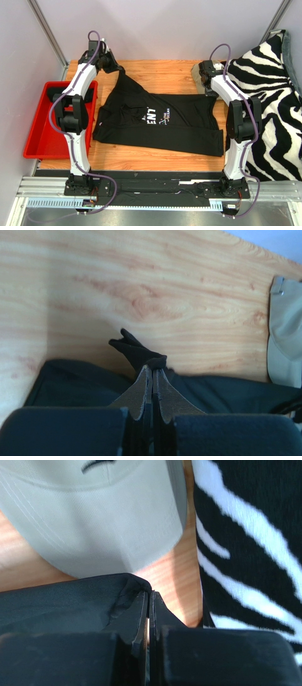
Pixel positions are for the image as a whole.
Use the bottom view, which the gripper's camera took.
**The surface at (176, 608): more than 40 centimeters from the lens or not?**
No.

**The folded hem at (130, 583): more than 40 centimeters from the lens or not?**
No.

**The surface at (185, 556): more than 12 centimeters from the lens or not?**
Yes.

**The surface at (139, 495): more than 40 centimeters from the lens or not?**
No.

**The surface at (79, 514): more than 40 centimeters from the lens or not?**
No.

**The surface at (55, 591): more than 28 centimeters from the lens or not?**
No.

